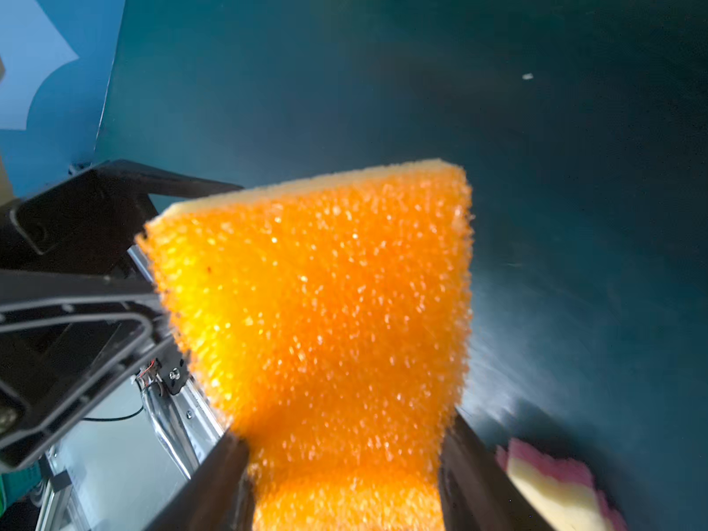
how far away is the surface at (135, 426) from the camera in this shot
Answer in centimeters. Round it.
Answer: ~45 centimeters
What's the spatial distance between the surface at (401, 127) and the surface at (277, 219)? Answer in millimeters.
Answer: ~184 millimeters
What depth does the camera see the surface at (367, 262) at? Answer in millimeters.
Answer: ~65 millimeters
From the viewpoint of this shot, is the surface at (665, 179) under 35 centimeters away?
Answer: yes
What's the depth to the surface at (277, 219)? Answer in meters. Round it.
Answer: ~0.06 meters
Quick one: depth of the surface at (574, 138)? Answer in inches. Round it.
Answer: ~7 inches
